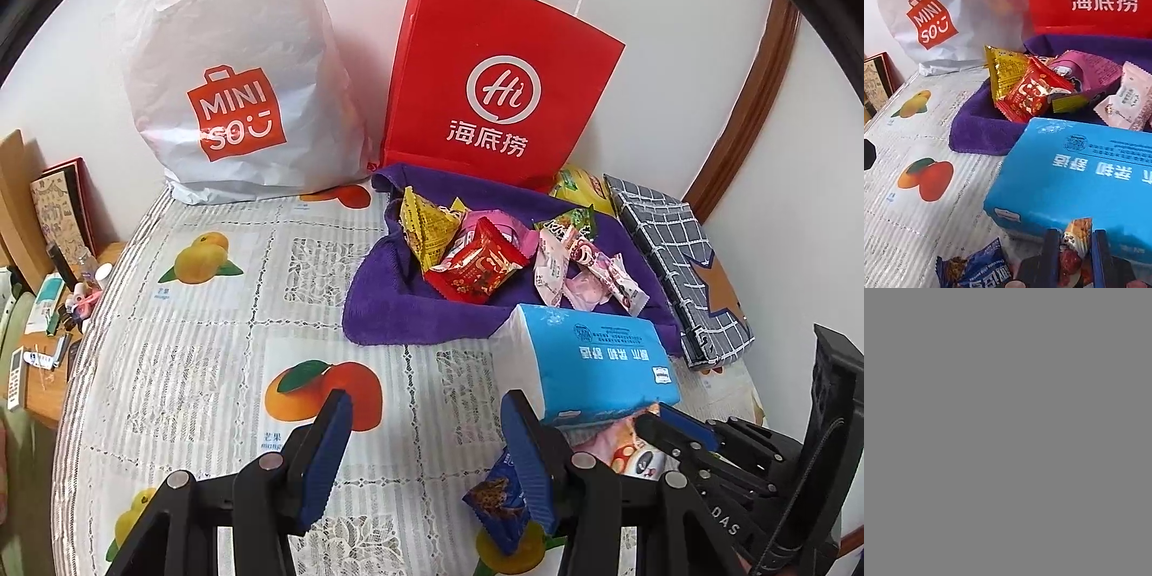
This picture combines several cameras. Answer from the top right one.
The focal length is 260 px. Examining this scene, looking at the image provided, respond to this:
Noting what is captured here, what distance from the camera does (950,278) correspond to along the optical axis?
0.181 metres

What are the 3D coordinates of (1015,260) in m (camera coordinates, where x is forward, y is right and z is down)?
(0.188, 0.003, 0.090)

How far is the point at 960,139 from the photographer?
28.9 cm

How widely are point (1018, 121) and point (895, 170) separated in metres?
0.178

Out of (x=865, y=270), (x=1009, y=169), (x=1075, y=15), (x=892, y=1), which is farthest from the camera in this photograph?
(x=892, y=1)

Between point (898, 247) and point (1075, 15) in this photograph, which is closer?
point (898, 247)

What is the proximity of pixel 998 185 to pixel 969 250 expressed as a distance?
77 millimetres

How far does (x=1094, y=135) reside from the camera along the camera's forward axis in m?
0.171

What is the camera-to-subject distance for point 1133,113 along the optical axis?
0.734ft

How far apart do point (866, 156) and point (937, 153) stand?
165 millimetres

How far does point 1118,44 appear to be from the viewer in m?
0.325

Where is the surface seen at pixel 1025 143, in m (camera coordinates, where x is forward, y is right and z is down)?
(0.187, 0.012, 0.000)

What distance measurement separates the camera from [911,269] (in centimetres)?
21.0

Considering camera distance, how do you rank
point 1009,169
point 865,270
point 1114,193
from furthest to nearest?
point 865,270 → point 1009,169 → point 1114,193

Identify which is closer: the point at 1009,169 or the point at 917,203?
the point at 1009,169

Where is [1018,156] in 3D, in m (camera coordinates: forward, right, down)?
(0.181, 0.007, 0.009)

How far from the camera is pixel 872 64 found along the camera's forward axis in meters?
0.737

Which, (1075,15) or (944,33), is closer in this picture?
(1075,15)

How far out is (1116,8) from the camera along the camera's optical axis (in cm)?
30.1

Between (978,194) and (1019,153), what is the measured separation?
3.32 inches

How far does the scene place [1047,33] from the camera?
0.381 meters

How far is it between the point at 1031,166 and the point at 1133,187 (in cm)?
6.7

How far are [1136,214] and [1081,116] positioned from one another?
5.85 inches
